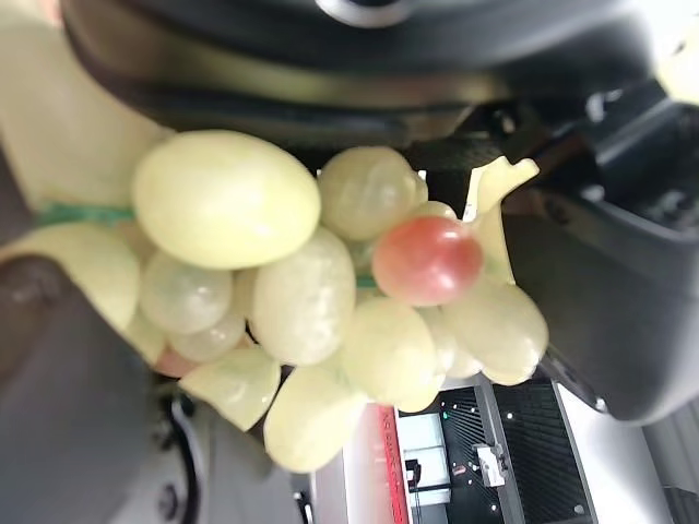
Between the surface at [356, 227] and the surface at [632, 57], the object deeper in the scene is the surface at [356, 227].
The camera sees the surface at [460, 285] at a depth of 71 millimetres.
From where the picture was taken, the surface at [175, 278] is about 68 millimetres away.
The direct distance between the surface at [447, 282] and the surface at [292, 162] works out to 39 millimetres.
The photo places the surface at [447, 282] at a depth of 70 millimetres.
